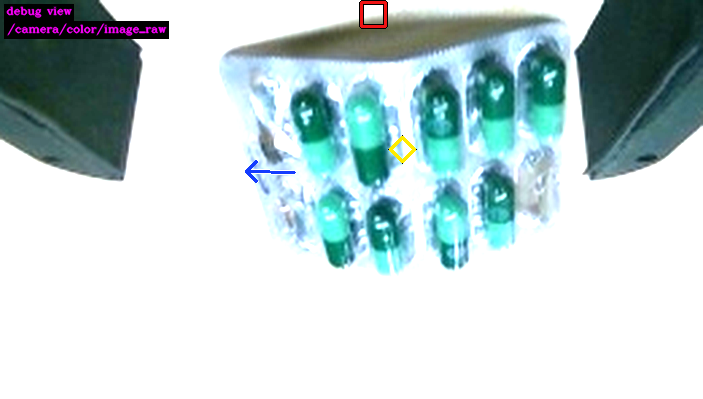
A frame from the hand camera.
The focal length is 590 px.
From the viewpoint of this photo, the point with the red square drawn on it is 12.7 centimeters away.
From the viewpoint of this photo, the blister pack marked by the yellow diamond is 12.5 centimeters away.
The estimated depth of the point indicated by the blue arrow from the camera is 15.4 centimeters.
